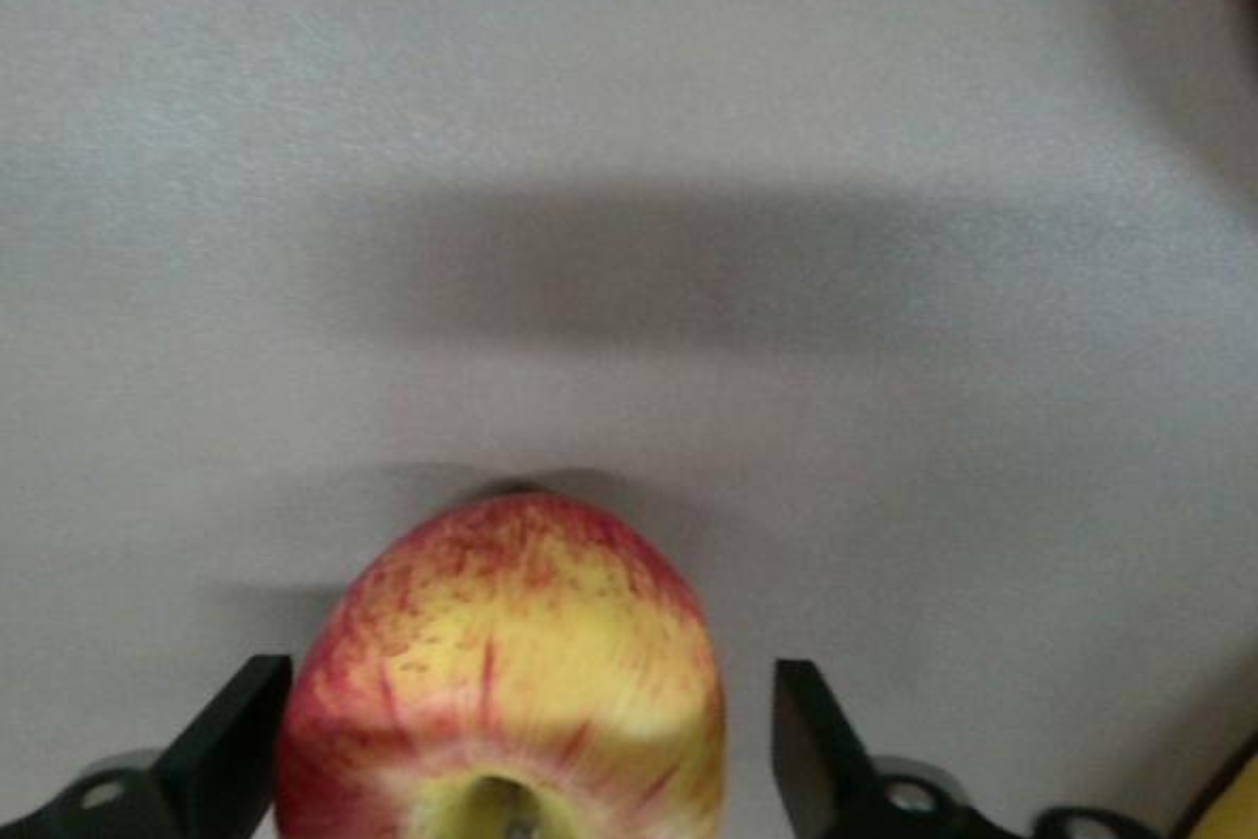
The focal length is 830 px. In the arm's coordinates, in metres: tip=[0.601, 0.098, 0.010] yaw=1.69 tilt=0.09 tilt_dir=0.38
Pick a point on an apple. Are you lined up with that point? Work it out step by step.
Apple: pixel (504, 718)
Going straight down, the gripper lands at: (533, 704)
Offset right in the image ≈ -0.001 m
Offset up in the image ≈ 0.027 m
Image right, in the arm's axes = (cos(yaw), sin(yaw)) = (cos(1.69), sin(1.69)) = (-0.119, 0.993)
Image up, in the arm's axes = (-sin(yaw), cos(yaw)) = (-0.993, -0.119)
Move = offset right × image right + offset up × image up = -0.001 × (-0.119, 0.993) + 0.027 × (-0.993, -0.119) = (-0.027, -0.004) m
Goal = tip + move = (0.601, 0.098) + (-0.027, -0.004) = (0.574, 0.094) m
Distance to move = √((-0.027)² + (-0.004)²) = 0.027 m
Lined up (within 0.02 m)? 0.027 ≥ 0.02, so no
